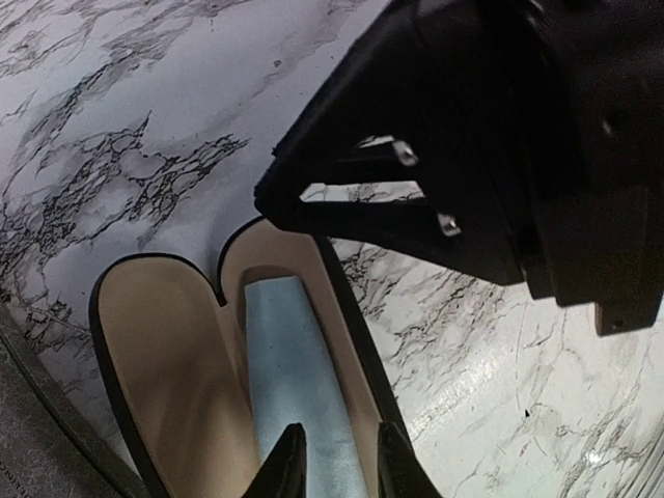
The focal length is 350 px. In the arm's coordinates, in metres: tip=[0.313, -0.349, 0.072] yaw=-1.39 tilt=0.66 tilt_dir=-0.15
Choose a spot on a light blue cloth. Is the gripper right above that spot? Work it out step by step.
Light blue cloth: at (294, 384)
Spot straight below the gripper: (327, 420)
Gap right in the image ≈ -0.011 m
Gap up in the image ≈ 0.012 m
Image right, in the arm's axes = (cos(yaw), sin(yaw)) = (cos(-1.39), sin(-1.39)) = (0.180, -0.984)
Image up, in the arm's axes = (-sin(yaw), cos(yaw)) = (0.984, 0.180)
Move = gap right × image right + gap up × image up = -0.011 × (0.180, -0.984) + 0.012 × (0.984, 0.180) = (0.010, 0.013) m
Goal = tip + move = (0.313, -0.349) + (0.010, 0.013) = (0.323, -0.336) m
Distance to move = √(0.010² + 0.013²) = 0.016 m
Lined up (within 0.02 m)? 0.016 < 0.02, so yes
